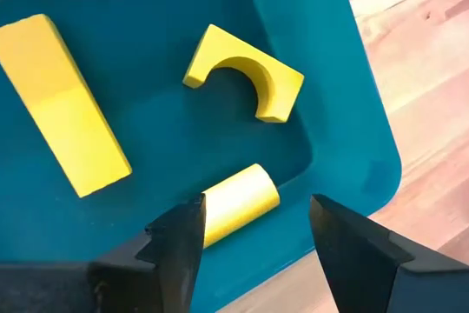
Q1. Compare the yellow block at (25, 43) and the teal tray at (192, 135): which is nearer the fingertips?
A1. the teal tray

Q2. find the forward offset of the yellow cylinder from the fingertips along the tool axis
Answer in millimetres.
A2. 49 mm

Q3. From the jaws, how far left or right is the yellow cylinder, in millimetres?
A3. left: 6 mm

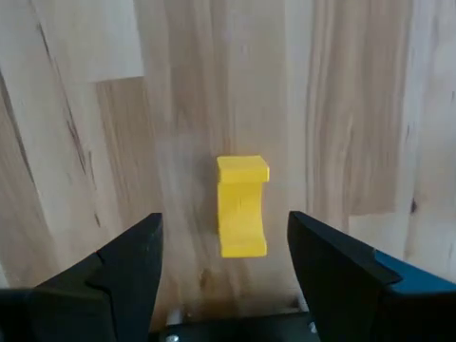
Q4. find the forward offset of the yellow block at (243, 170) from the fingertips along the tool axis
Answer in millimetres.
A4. 83 mm

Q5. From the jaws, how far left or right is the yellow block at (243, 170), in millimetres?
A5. right: 17 mm

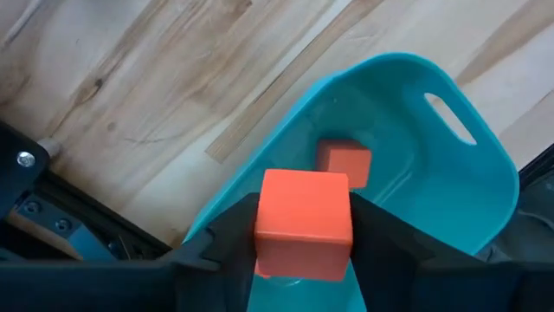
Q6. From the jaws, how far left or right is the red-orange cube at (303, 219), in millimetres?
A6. left: 2 mm

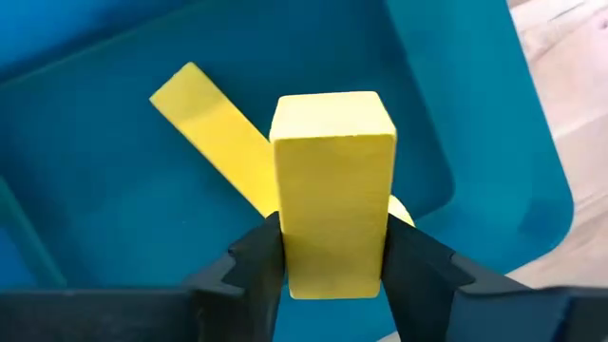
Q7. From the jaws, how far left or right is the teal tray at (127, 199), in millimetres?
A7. left: 111 mm

